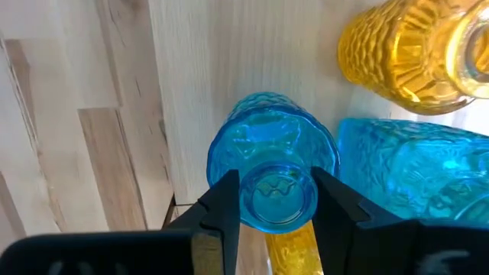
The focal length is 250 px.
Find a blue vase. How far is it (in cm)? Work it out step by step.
Position in the image: (272, 141)
Edge pixels: (240, 213), (305, 110)
Size in pixels = √((305 − 240)² + (213 − 110)²) = 122 px
Actual size ≈ 5.2 cm
Depth = focal length × actual size / size in pixels = 250 × 5.2 / 122 = 10.7 cm
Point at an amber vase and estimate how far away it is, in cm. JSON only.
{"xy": [413, 46], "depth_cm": 12.2}
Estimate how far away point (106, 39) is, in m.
0.22
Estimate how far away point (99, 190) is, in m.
0.27
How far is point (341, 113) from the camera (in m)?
0.22
